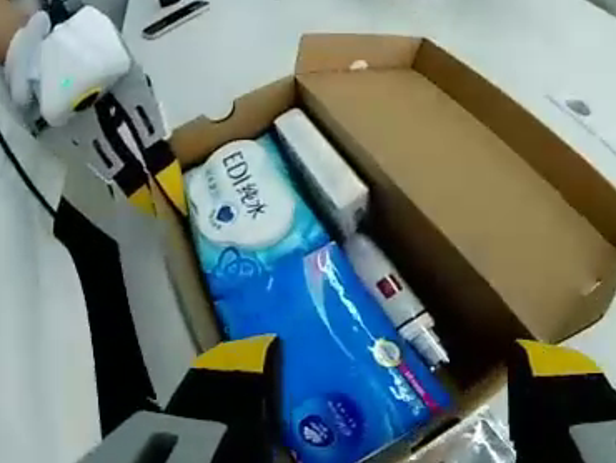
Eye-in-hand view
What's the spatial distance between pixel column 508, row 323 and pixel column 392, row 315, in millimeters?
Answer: 84 mm
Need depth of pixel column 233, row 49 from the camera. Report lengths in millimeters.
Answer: 528 mm
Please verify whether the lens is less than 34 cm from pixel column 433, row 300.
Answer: yes
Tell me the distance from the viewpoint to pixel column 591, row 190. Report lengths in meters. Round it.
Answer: 0.22 m
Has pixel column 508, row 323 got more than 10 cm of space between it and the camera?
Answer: yes
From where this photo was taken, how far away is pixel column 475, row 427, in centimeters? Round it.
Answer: 21 cm
